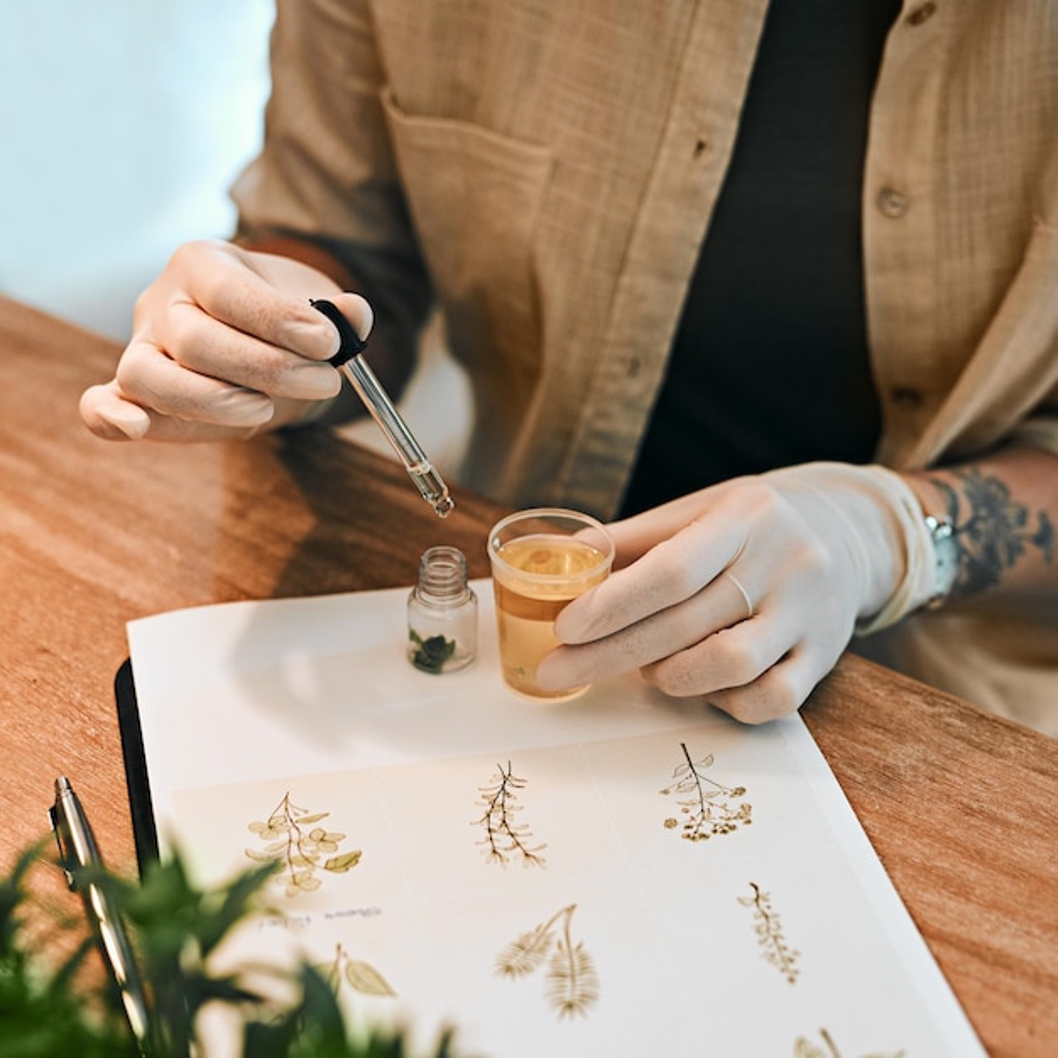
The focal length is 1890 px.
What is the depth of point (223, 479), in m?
0.779
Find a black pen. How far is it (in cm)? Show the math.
Position in the image: (97, 905)
Edge pixels: (56, 779), (147, 1050)
Size in the image = √((147 − 56)² + (1050 − 779)²) = 286 px
True size ≈ 8.5 cm
Distance = focal length × true size ÷ size in the image = 1890 × 8.5 ÷ 286 = 56.2 cm
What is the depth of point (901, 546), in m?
0.735
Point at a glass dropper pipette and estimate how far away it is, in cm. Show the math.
Position in the image: (384, 411)
Edge pixels: (320, 301), (447, 514)
Size in the image = √((447 − 320)² + (514 − 301)²) = 248 px
True size ≈ 8.9 cm
Distance = focal length × true size ÷ size in the image = 1890 × 8.9 ÷ 248 = 67.8 cm
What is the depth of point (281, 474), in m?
0.784
